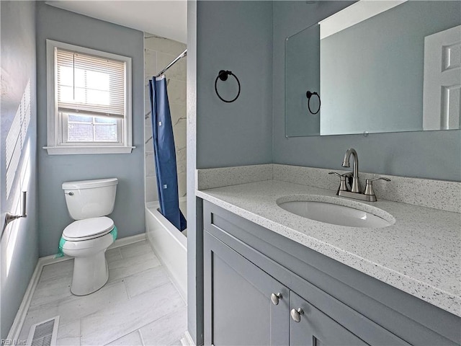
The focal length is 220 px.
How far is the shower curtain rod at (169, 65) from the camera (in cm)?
205.0
